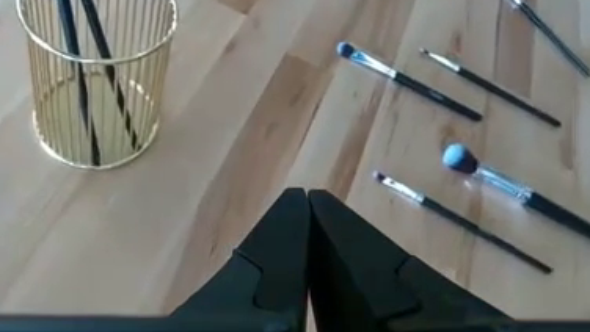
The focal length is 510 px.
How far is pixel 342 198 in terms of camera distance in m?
0.36

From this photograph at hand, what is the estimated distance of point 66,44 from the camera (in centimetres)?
25.9

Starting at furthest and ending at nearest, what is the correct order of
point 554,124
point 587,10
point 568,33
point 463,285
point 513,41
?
point 587,10 → point 568,33 → point 513,41 → point 554,124 → point 463,285

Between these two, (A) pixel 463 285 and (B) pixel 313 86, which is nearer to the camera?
(A) pixel 463 285

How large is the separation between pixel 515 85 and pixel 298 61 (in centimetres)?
22.0

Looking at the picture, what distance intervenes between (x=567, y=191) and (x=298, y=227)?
1.373ft

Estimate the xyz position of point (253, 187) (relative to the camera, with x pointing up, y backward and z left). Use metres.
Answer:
(-0.014, -0.346, 0.029)

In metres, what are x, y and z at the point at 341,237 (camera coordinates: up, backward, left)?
(-0.011, -0.083, -0.007)

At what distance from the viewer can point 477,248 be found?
14.88 inches

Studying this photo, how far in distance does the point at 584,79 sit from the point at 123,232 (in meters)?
0.48

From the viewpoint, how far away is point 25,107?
0.32m

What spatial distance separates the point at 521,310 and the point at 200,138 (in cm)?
25.1

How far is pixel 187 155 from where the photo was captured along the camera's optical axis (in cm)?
34.2

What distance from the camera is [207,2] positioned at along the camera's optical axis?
423 millimetres

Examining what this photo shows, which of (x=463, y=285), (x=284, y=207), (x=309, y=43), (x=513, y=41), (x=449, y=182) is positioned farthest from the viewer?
(x=513, y=41)

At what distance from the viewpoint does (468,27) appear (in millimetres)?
520

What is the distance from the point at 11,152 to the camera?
11.97 inches

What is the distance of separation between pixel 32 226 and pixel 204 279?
0.342ft

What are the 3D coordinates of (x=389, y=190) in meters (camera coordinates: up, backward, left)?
(-0.017, -0.381, -0.069)

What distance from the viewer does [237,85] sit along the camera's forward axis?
0.39 m

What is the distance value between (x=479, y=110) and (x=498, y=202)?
0.09m

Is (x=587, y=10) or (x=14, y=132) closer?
(x=14, y=132)

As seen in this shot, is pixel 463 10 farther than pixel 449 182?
Yes
